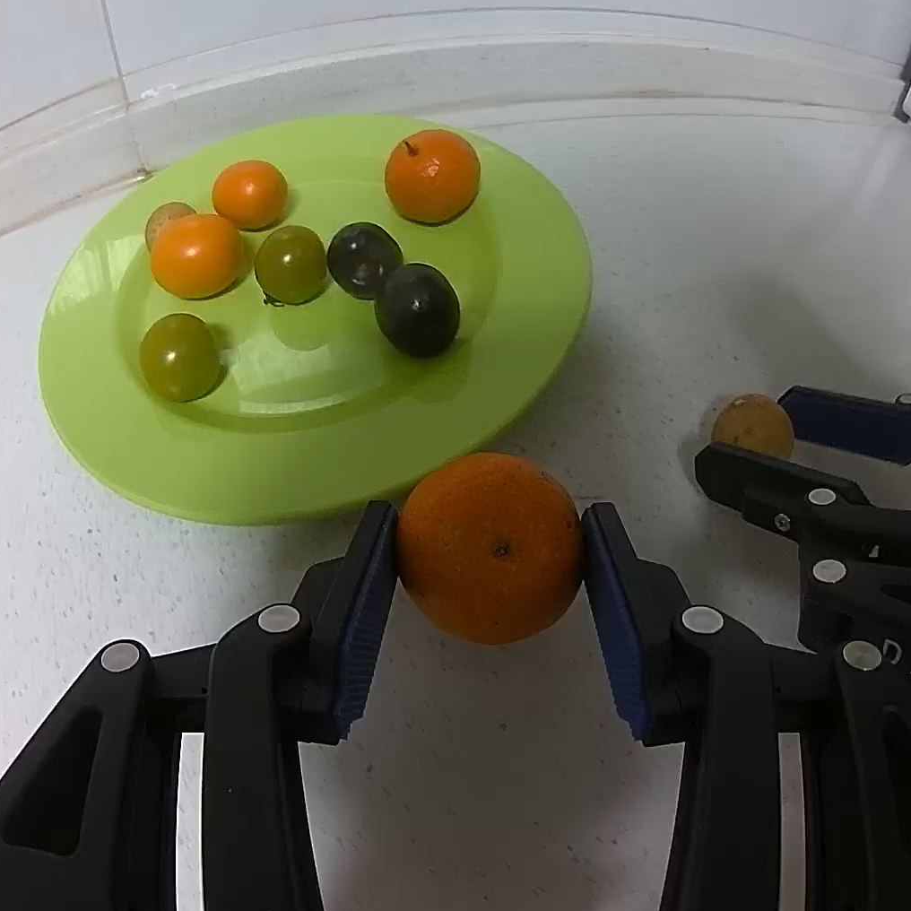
Between the small brownish fruit near (169, 217) and the large orange near (490, 546), which would min() with key set to pixel x return, the small brownish fruit near (169, 217) or the large orange near (490, 546)?
A. the large orange
B. the small brownish fruit

B

If motion from the large orange near (490, 546)'s position to the small brownish fruit near (169, 217)'s position continued one more equal step, would it end up to the right or left of the small brownish fruit near (169, 217)?
A. right
B. left

B

Measuring distance in pixels from the image's bottom edge, which of the large orange near (490, 546) or the stemmed orange near (431, 177) is farther?
A. the stemmed orange
B. the large orange

A

If a fog effect that thickens with distance were added to this image, which of the stemmed orange near (431, 177) or the large orange near (490, 546) would look more washed out?
A. the stemmed orange
B. the large orange

A

